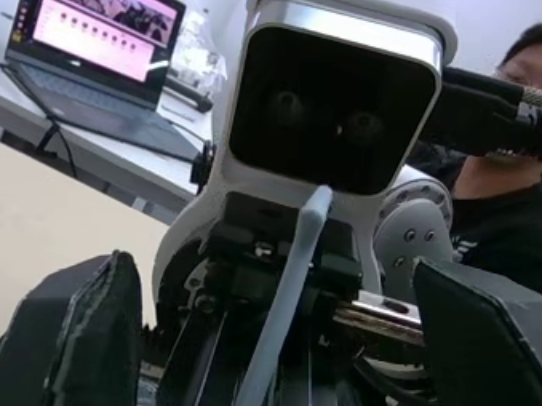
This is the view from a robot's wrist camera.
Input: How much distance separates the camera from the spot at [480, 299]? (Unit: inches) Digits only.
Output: 3.1
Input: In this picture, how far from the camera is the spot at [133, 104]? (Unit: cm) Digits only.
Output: 124.6
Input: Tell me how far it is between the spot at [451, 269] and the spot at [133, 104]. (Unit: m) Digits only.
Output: 1.208
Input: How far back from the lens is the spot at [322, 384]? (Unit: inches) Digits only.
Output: 5.1
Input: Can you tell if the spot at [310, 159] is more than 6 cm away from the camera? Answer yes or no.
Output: Yes.
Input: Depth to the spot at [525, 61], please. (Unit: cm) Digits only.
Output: 96.6
